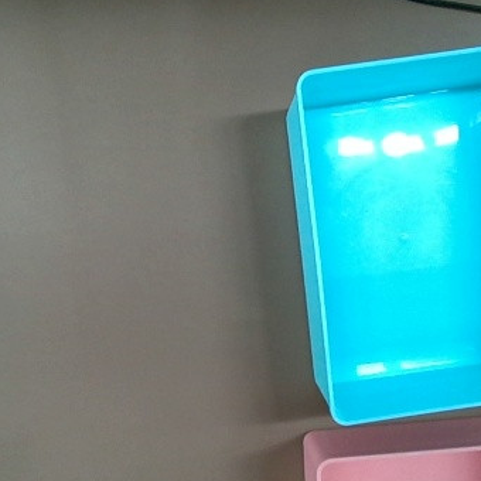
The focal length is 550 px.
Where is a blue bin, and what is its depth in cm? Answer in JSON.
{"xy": [436, 174], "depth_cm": 58.3}
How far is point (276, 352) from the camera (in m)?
0.60
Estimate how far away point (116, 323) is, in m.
0.60
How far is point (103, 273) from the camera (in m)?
0.59
